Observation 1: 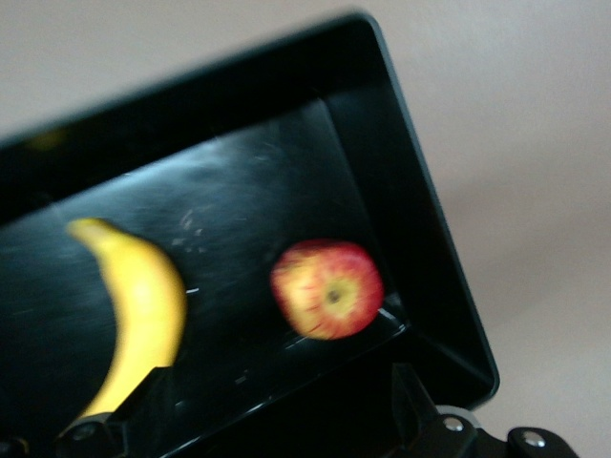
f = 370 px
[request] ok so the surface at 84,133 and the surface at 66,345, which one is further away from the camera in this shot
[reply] The surface at 66,345.
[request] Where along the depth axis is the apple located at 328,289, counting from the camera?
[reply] Around 23.7 cm.
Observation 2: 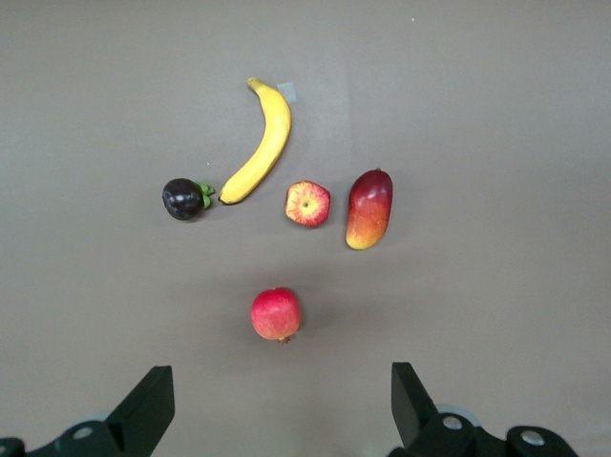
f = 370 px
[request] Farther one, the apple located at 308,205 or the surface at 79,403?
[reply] The surface at 79,403.
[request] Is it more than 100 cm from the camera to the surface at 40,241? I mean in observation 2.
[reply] No.
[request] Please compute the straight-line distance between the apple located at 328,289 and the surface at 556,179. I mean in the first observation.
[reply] Around 26.2 cm.
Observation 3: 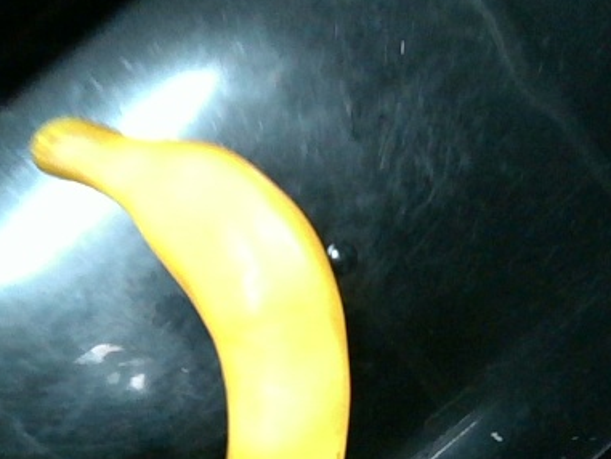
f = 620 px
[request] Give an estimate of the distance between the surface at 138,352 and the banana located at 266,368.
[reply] Around 5.3 cm.
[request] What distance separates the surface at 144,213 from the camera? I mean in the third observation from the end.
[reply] Around 26.6 cm.
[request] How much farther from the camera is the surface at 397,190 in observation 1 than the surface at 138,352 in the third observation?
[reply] 6.3 cm.
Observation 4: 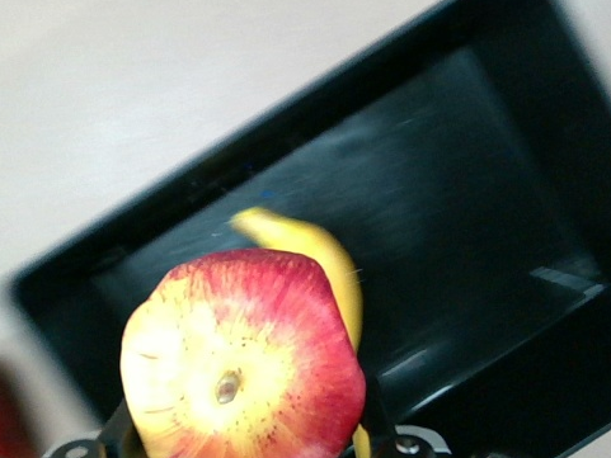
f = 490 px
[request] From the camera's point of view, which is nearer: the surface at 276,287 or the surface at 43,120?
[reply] The surface at 276,287.
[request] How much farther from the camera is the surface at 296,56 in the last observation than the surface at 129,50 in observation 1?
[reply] 7.9 cm.
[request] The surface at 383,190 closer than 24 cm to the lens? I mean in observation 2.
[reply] No.
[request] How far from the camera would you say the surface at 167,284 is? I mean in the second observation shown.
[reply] Around 59.8 cm.
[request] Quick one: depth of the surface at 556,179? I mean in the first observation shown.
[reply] Around 34.5 cm.
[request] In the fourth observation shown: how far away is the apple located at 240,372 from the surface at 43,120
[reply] Around 28.2 cm.
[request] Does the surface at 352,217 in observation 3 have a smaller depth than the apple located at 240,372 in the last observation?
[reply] No.
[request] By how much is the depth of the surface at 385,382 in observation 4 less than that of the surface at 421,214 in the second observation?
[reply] 22.3 cm.
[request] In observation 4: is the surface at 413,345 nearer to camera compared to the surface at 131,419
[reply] No.
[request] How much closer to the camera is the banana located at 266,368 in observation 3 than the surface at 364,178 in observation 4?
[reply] 19.0 cm.
